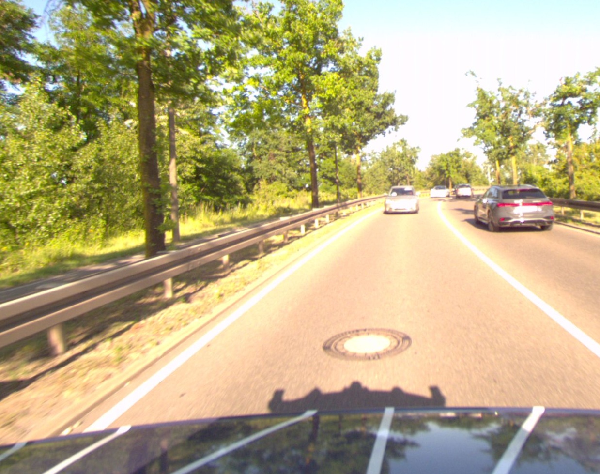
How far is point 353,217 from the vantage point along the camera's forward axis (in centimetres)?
2059

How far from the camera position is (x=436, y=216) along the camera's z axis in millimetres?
19983

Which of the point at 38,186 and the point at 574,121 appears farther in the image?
the point at 574,121

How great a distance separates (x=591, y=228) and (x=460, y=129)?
30.0 m

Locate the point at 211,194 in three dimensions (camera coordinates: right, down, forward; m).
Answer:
(-5.22, -2.79, 29.52)

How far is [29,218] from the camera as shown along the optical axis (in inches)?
579

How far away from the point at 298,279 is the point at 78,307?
14.2ft

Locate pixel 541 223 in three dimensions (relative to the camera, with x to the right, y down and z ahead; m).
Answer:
(6.02, -0.28, 10.02)

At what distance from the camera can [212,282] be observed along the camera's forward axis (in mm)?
8214

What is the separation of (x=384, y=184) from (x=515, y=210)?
51646 millimetres

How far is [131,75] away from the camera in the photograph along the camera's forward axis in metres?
7.39

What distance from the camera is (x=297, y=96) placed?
19.7m

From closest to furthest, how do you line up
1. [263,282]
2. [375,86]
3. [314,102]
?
[263,282]
[314,102]
[375,86]

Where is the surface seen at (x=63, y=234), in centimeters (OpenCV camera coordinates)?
(-641, -18, 1416)

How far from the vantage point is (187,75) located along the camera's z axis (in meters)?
7.37

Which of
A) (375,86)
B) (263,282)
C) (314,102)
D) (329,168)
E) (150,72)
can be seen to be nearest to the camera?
(150,72)

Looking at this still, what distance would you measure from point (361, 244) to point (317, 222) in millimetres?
4051

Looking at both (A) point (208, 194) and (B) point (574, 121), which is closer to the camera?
(B) point (574, 121)

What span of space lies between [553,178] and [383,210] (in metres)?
16.6

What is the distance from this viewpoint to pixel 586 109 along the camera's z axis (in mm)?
15256

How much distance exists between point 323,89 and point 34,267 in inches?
468

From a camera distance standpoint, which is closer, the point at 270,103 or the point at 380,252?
the point at 380,252

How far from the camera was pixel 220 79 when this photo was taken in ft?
25.4
